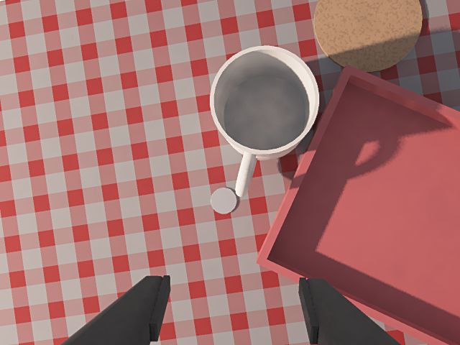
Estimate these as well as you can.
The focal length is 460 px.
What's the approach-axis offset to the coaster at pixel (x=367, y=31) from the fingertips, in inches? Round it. 14 in
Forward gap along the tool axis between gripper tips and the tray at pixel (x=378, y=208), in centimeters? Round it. 30 cm
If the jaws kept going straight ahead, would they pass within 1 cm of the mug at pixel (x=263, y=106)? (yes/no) no
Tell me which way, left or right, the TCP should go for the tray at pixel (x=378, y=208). right
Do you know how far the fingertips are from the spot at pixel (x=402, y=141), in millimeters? 358 mm
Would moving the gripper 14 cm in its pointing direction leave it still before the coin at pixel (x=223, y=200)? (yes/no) yes
